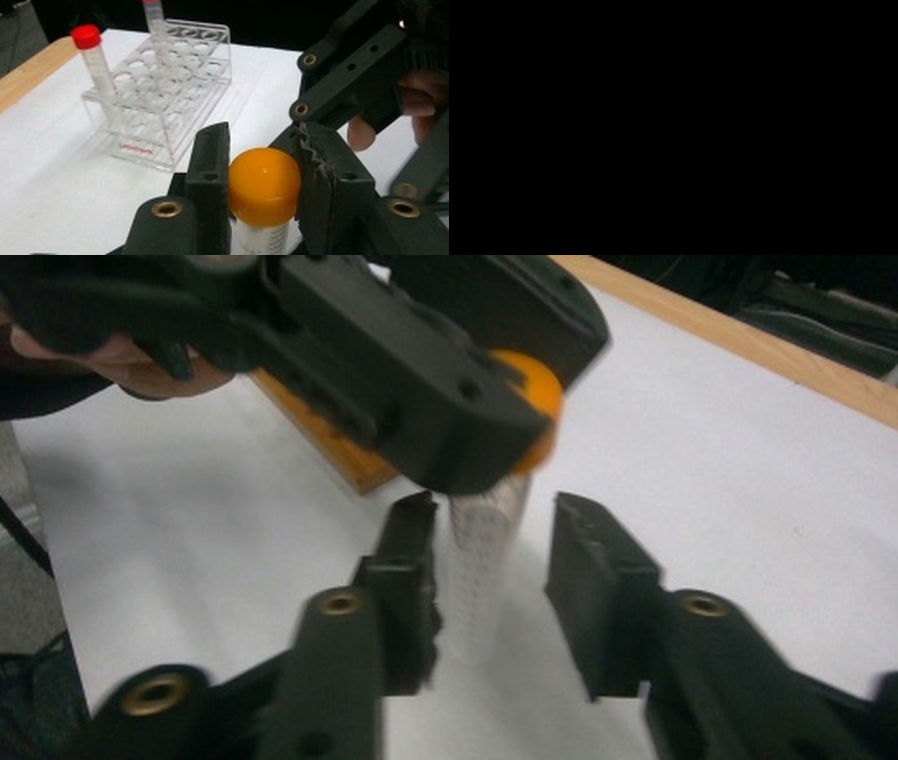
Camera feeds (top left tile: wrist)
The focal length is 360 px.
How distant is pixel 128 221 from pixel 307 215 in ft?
0.768

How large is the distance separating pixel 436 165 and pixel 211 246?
7.0 centimetres

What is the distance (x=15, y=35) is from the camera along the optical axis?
2018mm

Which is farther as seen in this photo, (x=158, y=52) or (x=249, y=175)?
(x=158, y=52)

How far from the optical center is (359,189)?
0.073 m

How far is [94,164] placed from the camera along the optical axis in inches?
13.74

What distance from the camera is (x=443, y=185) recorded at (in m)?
0.101

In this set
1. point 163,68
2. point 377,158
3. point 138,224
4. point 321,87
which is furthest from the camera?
point 163,68

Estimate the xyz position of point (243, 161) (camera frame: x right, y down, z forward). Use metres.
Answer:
(0.006, 0.010, 0.101)

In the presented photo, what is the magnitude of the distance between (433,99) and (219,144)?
0.377ft

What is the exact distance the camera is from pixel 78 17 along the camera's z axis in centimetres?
138.8

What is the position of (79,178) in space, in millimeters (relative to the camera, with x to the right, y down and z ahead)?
(-136, 48, 335)

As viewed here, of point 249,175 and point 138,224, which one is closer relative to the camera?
point 138,224

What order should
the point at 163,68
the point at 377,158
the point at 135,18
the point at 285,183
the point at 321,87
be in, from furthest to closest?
the point at 135,18 → the point at 163,68 → the point at 377,158 → the point at 321,87 → the point at 285,183

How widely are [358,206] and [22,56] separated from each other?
207.0 cm

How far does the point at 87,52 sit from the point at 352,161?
0.834ft

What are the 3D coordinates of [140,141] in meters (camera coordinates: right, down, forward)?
(-0.083, 0.015, 0.353)

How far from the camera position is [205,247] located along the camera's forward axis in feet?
0.264

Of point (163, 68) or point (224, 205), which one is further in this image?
point (163, 68)

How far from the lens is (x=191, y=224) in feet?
0.216

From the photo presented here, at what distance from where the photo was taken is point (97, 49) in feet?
0.943

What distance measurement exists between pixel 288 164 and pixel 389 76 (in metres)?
0.071

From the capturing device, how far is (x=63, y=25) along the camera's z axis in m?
1.379
